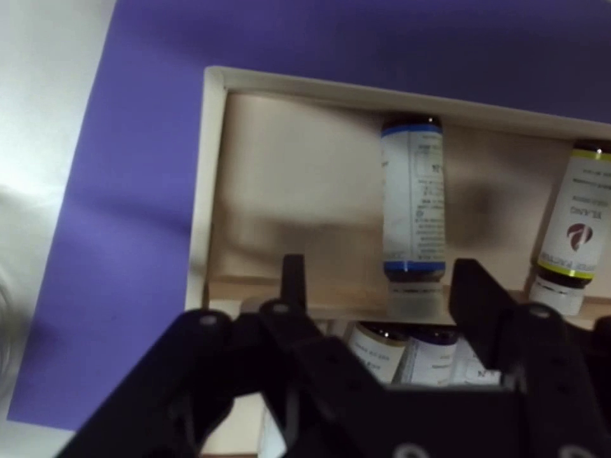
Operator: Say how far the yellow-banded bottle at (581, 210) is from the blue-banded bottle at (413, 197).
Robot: 8.2 centimeters
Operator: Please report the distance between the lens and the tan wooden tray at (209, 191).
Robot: 17.2 centimeters
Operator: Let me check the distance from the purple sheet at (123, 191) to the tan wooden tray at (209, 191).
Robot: 4.2 centimeters
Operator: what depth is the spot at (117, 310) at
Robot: 19.9 centimeters
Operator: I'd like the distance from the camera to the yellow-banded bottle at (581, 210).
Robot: 20.6 centimeters
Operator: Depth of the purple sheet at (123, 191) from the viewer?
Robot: 18.9 centimeters
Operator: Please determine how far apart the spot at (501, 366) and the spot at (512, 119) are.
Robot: 10.3 centimeters
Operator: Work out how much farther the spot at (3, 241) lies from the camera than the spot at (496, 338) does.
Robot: 4.8 centimeters
